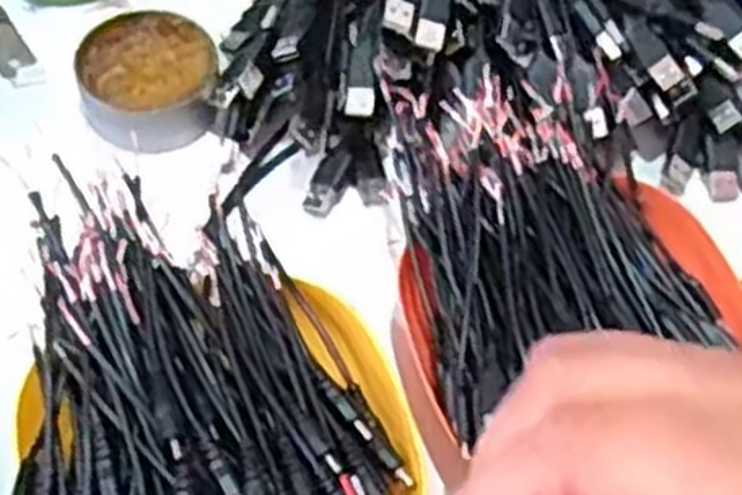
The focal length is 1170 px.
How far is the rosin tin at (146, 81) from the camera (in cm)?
53.7
